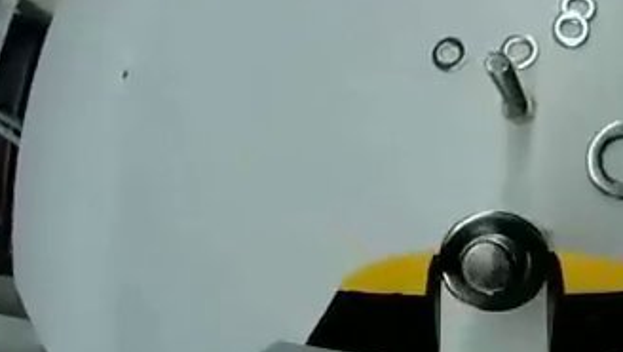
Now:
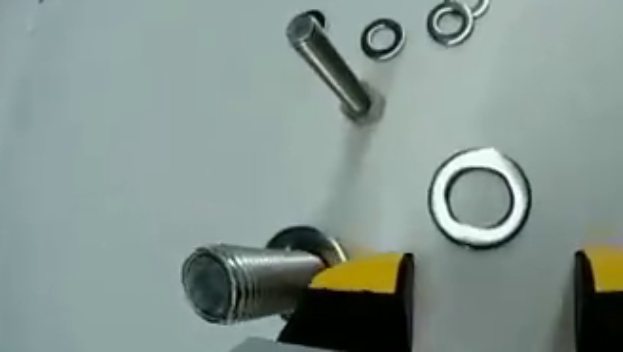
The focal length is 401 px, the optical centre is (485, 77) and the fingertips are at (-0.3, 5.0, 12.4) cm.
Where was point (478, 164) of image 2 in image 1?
[618, 133]
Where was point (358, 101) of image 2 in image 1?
[520, 105]
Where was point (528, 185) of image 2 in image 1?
out of view
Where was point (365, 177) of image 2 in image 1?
[534, 161]
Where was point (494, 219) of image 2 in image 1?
out of view
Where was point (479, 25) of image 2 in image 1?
[593, 26]
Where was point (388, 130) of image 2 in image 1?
[542, 122]
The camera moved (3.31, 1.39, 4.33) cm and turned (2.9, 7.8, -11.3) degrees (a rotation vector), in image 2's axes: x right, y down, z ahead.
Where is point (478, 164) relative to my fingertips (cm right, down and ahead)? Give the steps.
Match in image 1: (618, 133)
Lens distortion: too large to triangulate
Estimated depth ≈ 14.3 cm
Right of the camera = (x - centre x) · depth / focal length = (478 - 485) · 14.3 / 401 = -0.2 cm
Down from the camera = (y - centre y) · depth / focal length = (164 - 77) · 14.3 / 401 = 3.1 cm
Offset = (right, down, depth) - fingertips = (-0.2, 3.1, 14.3) - (-0.3, 5.0, 12.4) = (0.1, -1.9, 1.9) cm
Would the fingertips close on that exact spot? no
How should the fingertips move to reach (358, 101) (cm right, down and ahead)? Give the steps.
Match in image 1: (520, 105)
Lens distortion: small
With the camera's turn undone = (520, 105) rotated by (-2.9, -7.8, 11.3) degrees = (457, 126)
Parallax in x = 457 - 358 = 99 px
Pixels from centre = 457 - 485 = -28 px
Depth = (focal length · move right - pixels from centre · move ahead) / parallax = (401 · 3.31 - (-28) · 4.33) / 99 = (1327.31 - (-121.24)) / 99 = 1448.55 / 99 = 14.6 cm
Right of the camera ≈ -4.8 cm
Down from the camera ≈ 0.9 cm
Offset = (right, down, depth) - fingertips = (-4.8, 0.9, 14.6) - (-0.3, 5.0, 12.4) = (-4.5, -4.1, 2.2) cm
Would the fingertips close on that exact spot? no
